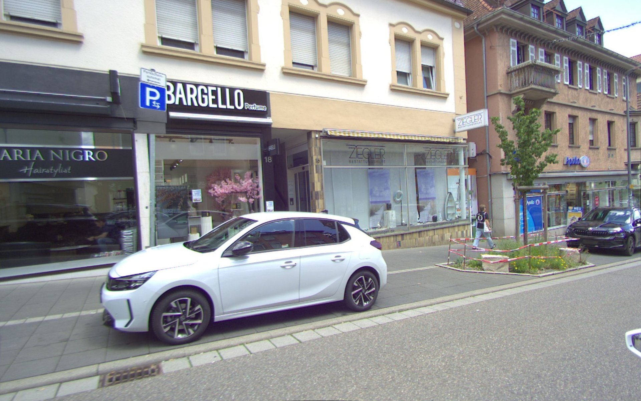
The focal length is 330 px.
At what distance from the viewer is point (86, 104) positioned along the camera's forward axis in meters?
6.88

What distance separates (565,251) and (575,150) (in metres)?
12.5

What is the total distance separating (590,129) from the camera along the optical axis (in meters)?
19.8

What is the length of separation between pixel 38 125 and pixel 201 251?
5500 millimetres

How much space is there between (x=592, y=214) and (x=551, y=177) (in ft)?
15.6

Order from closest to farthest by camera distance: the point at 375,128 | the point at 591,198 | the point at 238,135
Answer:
1. the point at 238,135
2. the point at 375,128
3. the point at 591,198

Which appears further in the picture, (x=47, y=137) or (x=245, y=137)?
(x=245, y=137)

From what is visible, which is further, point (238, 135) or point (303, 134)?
point (303, 134)

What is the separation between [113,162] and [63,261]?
7.20ft

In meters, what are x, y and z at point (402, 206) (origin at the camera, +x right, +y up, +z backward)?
(3.06, -0.13, -12.67)

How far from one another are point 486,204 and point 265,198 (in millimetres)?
11052

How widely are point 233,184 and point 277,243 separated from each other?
514 centimetres

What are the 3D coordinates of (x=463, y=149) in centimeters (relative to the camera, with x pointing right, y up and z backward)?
(582, 211, -1358)

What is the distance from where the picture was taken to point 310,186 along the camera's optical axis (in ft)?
32.8

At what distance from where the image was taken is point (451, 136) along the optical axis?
12.9 m

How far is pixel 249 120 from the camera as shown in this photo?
8725mm

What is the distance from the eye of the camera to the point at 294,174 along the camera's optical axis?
11.6 m

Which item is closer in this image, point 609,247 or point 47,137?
point 47,137

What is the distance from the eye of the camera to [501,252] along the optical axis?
27.0ft

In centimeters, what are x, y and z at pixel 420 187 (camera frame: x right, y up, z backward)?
(389, 59, -1311)

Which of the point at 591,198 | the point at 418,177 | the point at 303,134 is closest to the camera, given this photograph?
the point at 303,134

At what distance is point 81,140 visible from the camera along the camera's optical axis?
7.52 meters

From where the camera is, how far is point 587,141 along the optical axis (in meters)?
19.8
